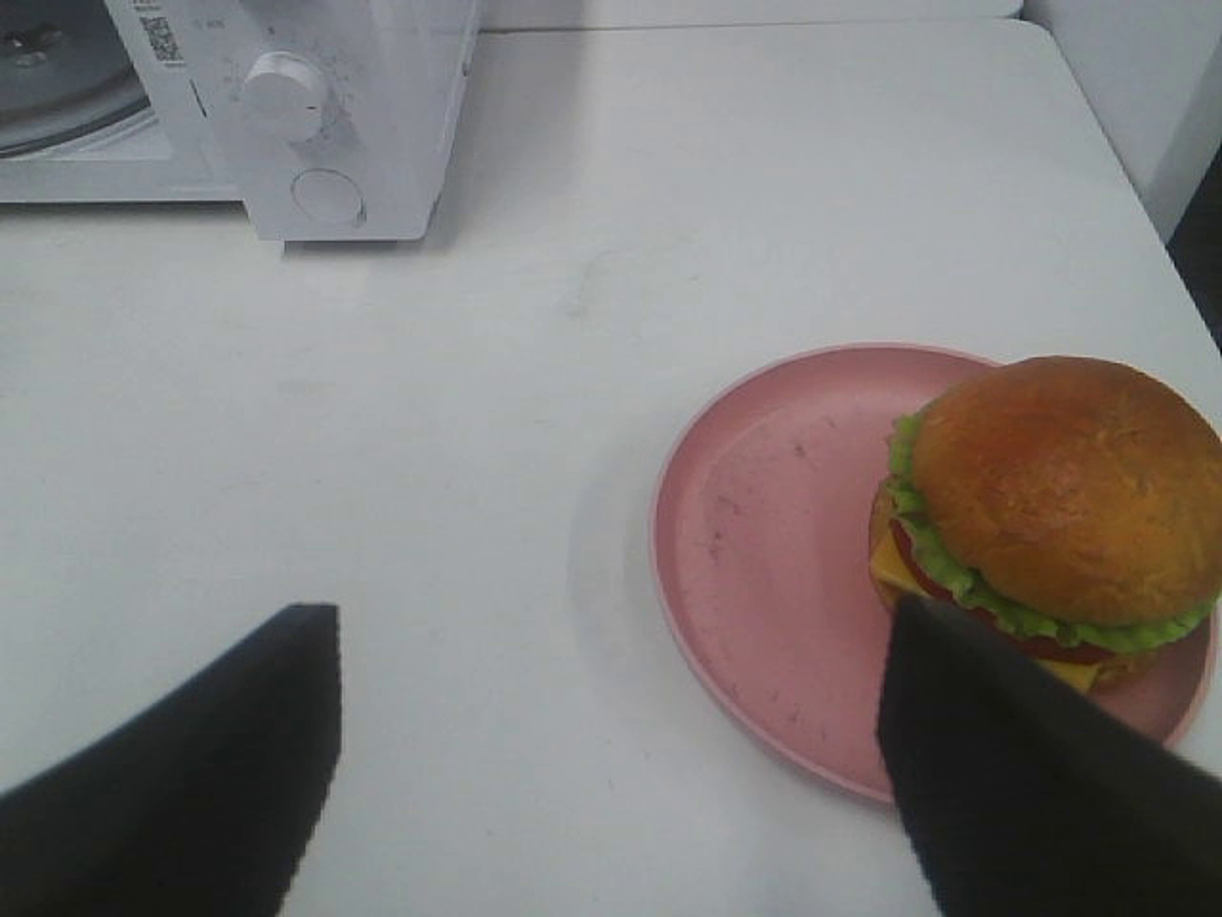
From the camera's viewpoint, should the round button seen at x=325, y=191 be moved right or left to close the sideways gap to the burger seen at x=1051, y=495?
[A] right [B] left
A
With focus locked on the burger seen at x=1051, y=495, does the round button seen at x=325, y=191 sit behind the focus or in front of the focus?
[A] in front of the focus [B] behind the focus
B
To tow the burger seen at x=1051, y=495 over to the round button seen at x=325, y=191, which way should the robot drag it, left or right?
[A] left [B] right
A
